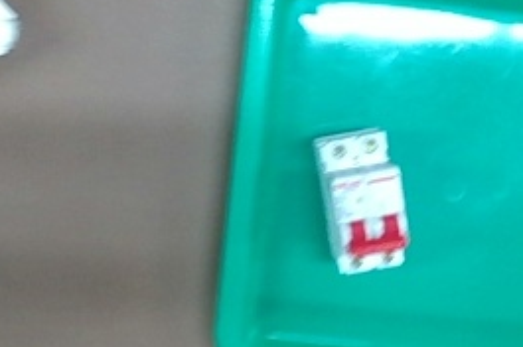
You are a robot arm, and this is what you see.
For a narrow frame that holds only half the photo, left or right, which half should go in so the white breaker is excluded?
left
To protect a centred gripper from the white breaker, on which side should a bumper pad go, left or right?
right
